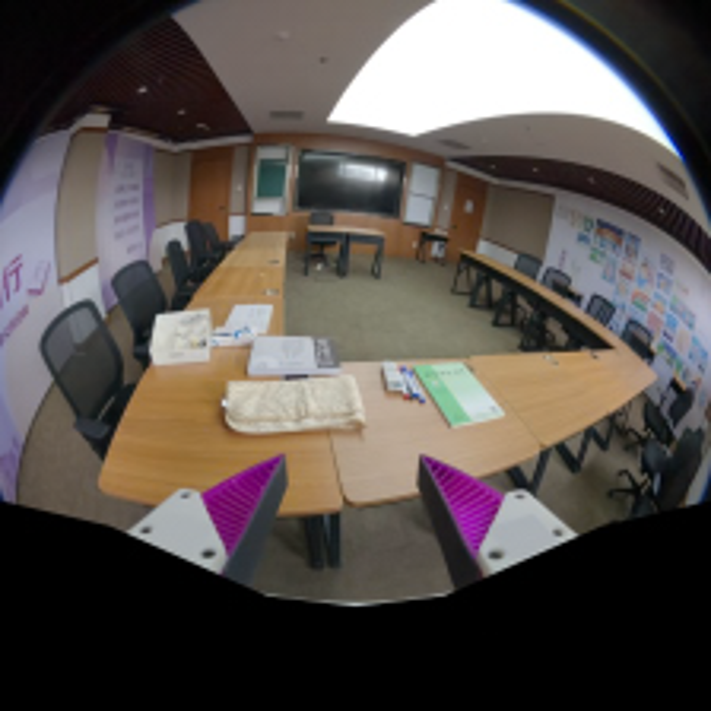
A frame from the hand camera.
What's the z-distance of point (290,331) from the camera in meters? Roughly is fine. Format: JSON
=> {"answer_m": 2.6}
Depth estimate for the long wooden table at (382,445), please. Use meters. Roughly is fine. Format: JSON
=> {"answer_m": 0.6}
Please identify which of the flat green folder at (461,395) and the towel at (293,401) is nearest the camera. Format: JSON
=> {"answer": "towel"}
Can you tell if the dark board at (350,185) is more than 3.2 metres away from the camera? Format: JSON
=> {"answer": true}
